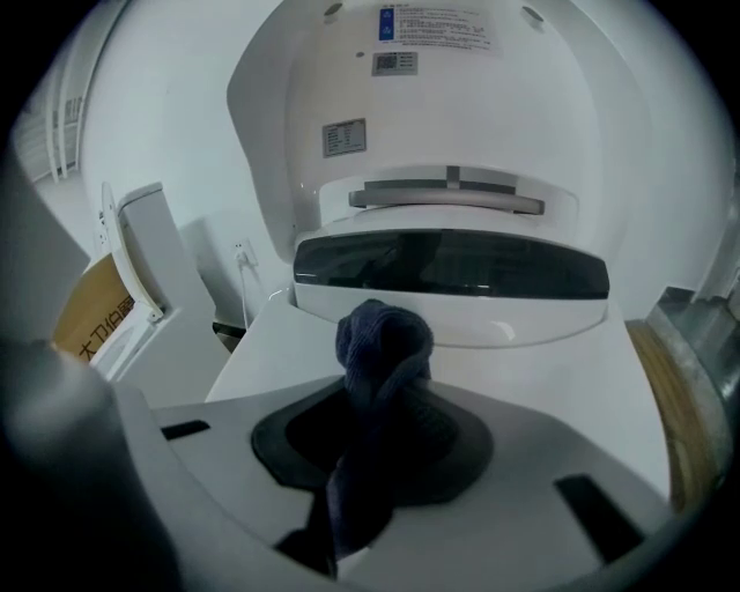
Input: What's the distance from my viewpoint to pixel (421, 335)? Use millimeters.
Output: 99
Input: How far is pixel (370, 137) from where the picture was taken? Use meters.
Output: 0.154
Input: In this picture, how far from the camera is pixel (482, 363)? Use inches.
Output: 4.1
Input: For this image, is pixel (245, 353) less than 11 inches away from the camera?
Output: yep
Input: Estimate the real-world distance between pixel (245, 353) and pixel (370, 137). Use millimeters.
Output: 244
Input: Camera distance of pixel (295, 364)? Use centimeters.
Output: 11.6
